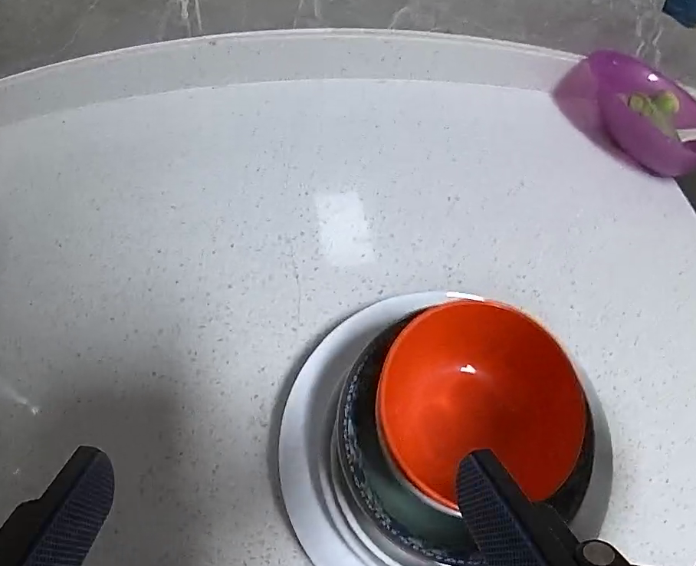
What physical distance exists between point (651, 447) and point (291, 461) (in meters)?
0.262

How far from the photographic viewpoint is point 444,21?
462mm

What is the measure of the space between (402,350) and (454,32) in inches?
16.60

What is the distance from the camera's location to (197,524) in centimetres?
22.8

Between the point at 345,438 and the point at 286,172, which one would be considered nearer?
the point at 345,438

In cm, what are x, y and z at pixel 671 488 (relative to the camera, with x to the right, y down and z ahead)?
(24.6, 13.9, 26.5)

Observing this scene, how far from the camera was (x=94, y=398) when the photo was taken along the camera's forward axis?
265mm

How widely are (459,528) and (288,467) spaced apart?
0.340ft

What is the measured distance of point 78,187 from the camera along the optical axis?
373 millimetres

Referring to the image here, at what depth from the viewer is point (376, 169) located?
1.344 feet

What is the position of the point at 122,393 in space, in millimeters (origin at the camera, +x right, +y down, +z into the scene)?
(-143, 68, 270)

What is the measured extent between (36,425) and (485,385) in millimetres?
280

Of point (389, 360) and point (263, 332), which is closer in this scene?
point (389, 360)

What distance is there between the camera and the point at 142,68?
431 mm

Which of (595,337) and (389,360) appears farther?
(595,337)

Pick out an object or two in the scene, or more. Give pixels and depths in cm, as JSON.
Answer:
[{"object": "white plate", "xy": [306, 447], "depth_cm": 25.4}, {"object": "purple bowl", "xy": [642, 113], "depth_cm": 42.3}, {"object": "orange bowl", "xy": [482, 397], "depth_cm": 24.4}, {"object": "dark patterned bowl", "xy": [360, 447], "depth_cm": 21.2}]

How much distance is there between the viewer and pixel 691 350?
336 millimetres

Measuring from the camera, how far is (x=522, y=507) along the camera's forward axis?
8.3 centimetres
